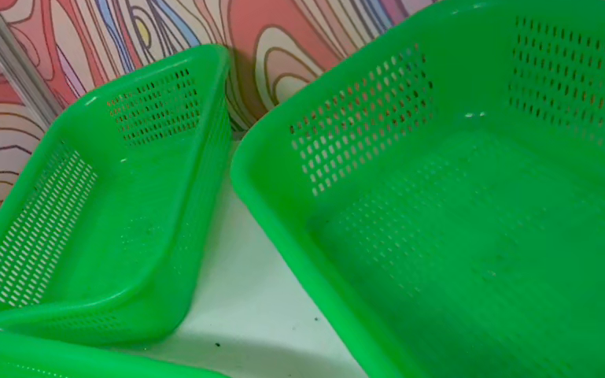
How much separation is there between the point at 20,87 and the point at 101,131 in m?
0.227

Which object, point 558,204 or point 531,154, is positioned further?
point 531,154

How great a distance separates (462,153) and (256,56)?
0.858 feet

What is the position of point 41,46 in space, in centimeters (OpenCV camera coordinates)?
(-40.0, -20.3, 79.1)

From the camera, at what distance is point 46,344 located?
1.211ft

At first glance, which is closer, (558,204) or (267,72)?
(558,204)

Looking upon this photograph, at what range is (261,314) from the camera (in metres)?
0.456

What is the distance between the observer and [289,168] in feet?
1.619

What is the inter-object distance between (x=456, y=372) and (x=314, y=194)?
8.21 inches

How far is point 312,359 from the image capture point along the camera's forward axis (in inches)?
15.98

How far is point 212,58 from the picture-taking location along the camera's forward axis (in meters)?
0.641

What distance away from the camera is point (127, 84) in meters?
0.689

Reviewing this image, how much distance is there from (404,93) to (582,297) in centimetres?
22.5

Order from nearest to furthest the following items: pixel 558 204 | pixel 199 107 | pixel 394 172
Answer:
pixel 558 204, pixel 394 172, pixel 199 107

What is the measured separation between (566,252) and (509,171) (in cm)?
9.1

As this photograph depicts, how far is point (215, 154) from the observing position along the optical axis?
0.575 meters

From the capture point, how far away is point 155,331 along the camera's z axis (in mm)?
455

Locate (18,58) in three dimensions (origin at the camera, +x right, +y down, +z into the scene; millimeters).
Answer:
(-449, -193, 809)

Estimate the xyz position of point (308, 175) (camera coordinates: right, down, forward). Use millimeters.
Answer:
(0, -9, 510)

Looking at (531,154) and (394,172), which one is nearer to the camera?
(531,154)

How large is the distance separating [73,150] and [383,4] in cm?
41.0

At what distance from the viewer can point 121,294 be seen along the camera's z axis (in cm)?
38.7

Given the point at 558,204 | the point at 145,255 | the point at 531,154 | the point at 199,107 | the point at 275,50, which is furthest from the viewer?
the point at 199,107
